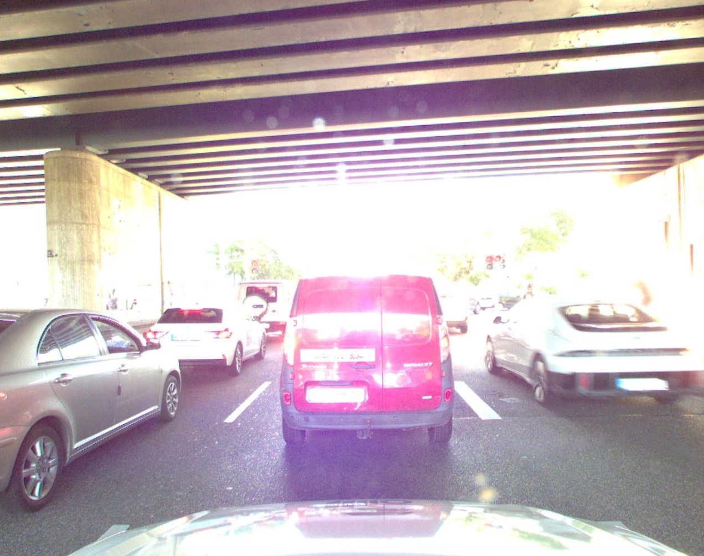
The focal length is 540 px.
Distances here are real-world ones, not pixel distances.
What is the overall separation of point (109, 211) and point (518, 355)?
34.3 ft

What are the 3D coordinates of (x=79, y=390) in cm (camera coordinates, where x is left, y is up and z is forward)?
(224, -92, 445)

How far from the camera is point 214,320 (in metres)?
10.1

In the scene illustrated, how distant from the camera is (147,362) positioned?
5817mm

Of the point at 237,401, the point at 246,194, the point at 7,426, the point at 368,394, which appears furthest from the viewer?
the point at 246,194

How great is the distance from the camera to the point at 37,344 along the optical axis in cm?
407

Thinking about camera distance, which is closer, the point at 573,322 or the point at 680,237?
the point at 573,322

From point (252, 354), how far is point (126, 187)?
6289mm

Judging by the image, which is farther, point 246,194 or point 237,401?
point 246,194

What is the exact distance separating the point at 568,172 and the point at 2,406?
17919 millimetres

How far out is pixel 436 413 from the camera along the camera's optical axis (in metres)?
5.18

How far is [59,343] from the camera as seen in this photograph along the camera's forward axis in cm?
492

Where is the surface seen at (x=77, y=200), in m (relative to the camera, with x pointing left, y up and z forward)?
(6.32, 1.73, 12.60)

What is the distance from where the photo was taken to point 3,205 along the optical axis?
2173 centimetres

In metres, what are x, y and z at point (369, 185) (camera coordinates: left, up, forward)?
(-0.60, 3.21, 19.18)

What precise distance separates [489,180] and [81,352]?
1603 centimetres

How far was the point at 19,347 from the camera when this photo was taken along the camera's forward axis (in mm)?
3948

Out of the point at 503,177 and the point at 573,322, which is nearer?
the point at 573,322

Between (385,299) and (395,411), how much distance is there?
3.48 ft

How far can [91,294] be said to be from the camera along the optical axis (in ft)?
41.8

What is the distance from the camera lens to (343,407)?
5136 mm

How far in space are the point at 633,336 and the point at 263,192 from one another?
50.4 feet

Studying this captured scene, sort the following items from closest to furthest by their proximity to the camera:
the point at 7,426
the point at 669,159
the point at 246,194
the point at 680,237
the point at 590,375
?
1. the point at 7,426
2. the point at 590,375
3. the point at 680,237
4. the point at 669,159
5. the point at 246,194
